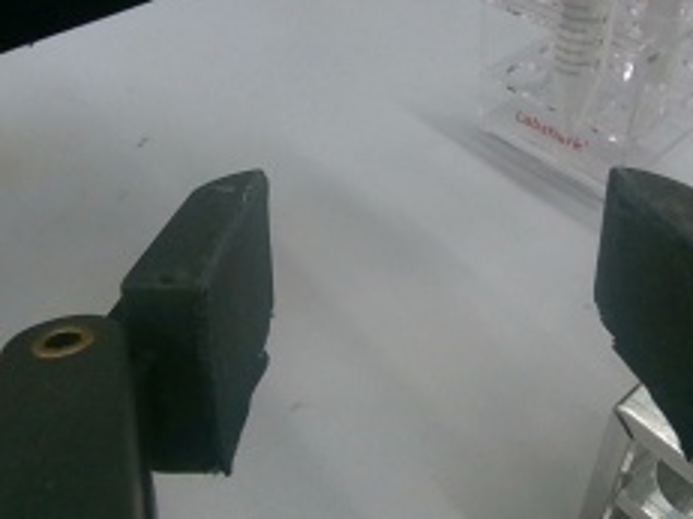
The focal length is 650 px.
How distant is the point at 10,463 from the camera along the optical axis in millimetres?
57

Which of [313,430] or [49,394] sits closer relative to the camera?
[49,394]

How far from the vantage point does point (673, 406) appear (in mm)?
86

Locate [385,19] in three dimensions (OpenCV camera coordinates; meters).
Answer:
(0.025, -0.153, 0.406)

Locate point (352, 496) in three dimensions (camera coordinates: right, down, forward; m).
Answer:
(0.002, 0.073, 0.205)

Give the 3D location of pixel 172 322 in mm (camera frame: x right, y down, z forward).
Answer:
(-19, 7, 74)

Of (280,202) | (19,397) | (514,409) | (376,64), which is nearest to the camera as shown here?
(19,397)

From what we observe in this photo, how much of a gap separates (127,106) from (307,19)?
129mm

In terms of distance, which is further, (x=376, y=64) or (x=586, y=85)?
(x=376, y=64)

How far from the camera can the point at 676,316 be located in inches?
3.27

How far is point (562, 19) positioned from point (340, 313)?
0.145 meters

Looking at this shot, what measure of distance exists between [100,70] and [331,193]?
0.189 m

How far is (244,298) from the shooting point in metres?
0.090

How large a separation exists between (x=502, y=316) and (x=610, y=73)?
10.3cm

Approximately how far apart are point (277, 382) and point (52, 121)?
22.2 cm

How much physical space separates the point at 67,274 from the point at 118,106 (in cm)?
12.4

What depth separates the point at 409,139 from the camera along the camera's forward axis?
32.2cm

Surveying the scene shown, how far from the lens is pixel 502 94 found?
0.971ft

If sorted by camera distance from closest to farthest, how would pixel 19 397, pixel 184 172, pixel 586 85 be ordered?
pixel 19 397, pixel 586 85, pixel 184 172

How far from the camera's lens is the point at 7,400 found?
0.064 meters

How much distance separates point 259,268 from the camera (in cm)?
9.8

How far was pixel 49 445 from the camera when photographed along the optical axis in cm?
5.9

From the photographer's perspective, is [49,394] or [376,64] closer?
[49,394]
